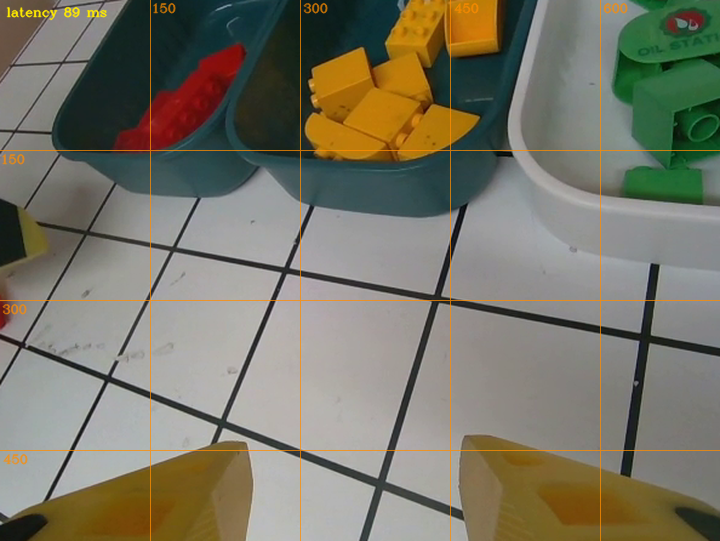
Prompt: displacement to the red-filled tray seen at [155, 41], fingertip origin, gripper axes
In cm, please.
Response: 17.0 left, 8.0 up and 40.6 forward

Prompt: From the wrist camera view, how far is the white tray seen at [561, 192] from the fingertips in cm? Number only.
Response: 15.1

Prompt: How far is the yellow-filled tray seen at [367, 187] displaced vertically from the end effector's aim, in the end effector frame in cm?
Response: 0.8 up

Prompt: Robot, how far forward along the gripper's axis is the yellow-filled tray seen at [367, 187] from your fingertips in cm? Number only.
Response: 17.9

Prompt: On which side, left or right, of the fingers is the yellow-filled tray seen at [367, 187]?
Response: right

